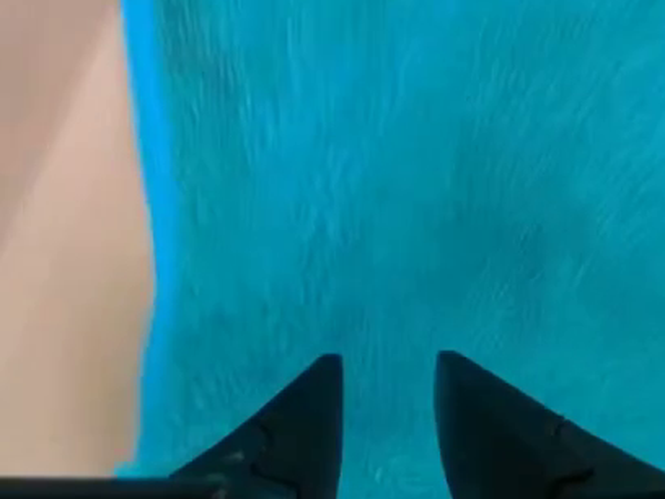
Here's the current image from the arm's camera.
the teal towel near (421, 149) relative offset (hand frame): 1.2 cm right, 4.3 cm up and 5.1 cm forward
